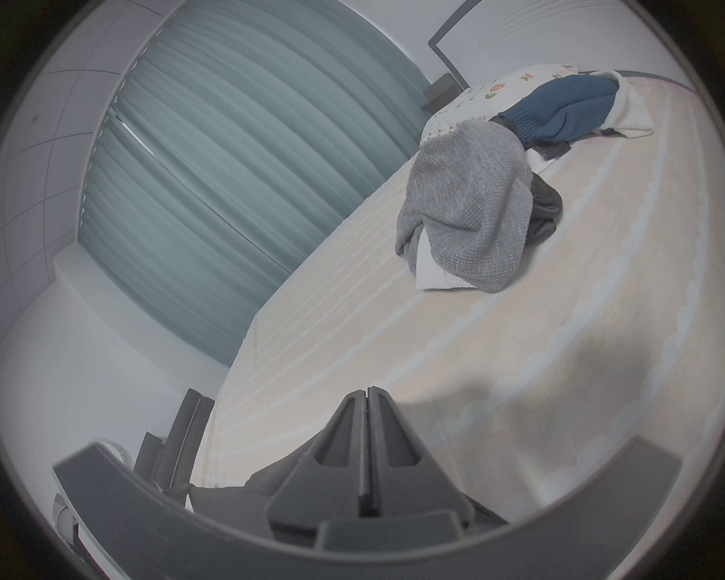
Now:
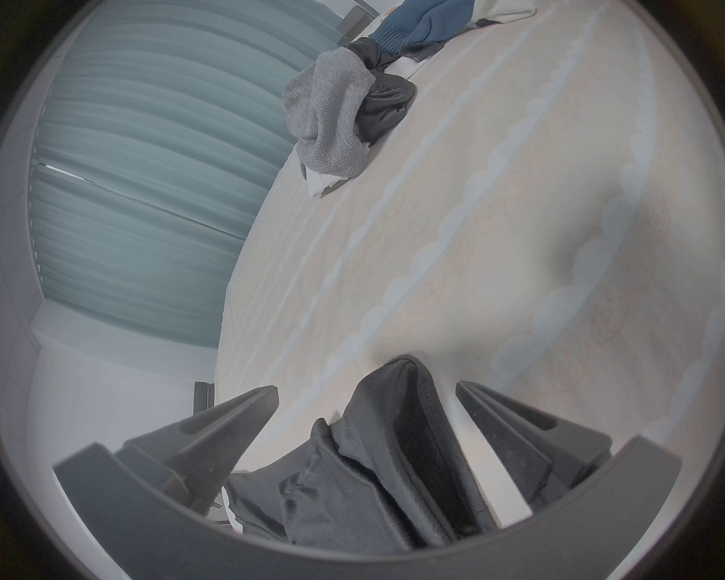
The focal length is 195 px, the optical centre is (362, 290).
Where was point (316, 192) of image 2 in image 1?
[430, 287]
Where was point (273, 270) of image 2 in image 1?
[335, 347]
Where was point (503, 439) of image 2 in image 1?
on the gripper
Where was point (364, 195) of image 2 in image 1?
[513, 329]
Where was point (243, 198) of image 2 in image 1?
[300, 235]
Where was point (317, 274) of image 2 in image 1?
[426, 407]
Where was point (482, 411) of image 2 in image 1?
on the gripper
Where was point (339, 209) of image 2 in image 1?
[468, 329]
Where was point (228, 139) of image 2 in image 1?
[301, 174]
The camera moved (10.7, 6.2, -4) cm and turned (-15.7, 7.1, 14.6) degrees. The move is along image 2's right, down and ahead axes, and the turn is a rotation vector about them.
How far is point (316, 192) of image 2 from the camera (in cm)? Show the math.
Match in image 1: (430, 287)
Lens distortion: too large to triangulate
Depth ≈ 26.1 cm
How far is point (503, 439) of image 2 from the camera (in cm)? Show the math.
Match in image 1: it moves with the camera, so can't triangulate
Depth ≈ 5.0 cm
